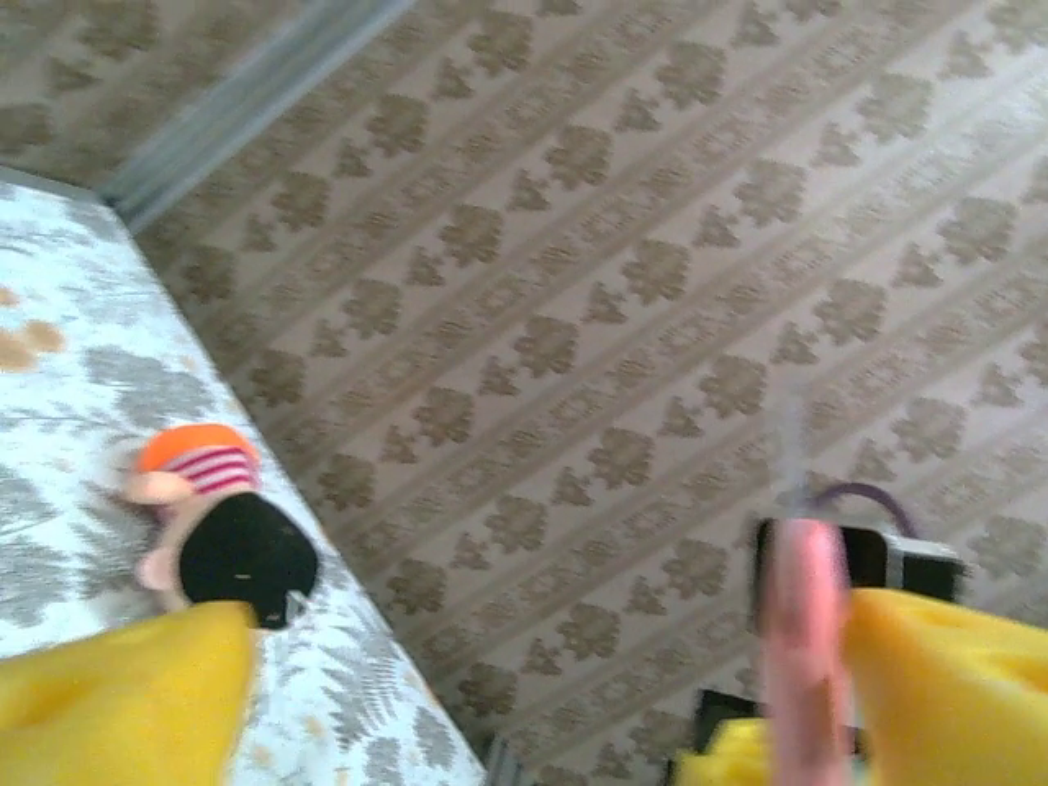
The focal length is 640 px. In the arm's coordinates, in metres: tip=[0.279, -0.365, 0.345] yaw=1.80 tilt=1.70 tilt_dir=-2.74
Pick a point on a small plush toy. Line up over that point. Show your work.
Small plush toy: at (226, 544)
Going straight down, the gripper lands: below the image
Error right in the image ≈ -0.015 m
Error up in the image ≈ 0.294 m
Image right, in the arm's axes = (cos(yaw), sin(yaw)) = (cos(1.80), sin(1.80)) = (-0.227, 0.974)
Image up, in the arm's axes = (-sin(yaw), cos(yaw)) = (-0.974, -0.227)
Move = error right * image right + error up * image up = -0.015 * (-0.227, 0.974) + 0.294 * (-0.974, -0.227) = (-0.283, -0.081) m
New position = tip + move = (0.279, -0.365) + (-0.283, -0.081) = (-0.004, -0.446) m
Distance to move = sqrt((-0.283)^2 + (-0.081)^2) = 0.294 m
Already lined up (within 0.02 m)? 0.294 >= 0.02, so no
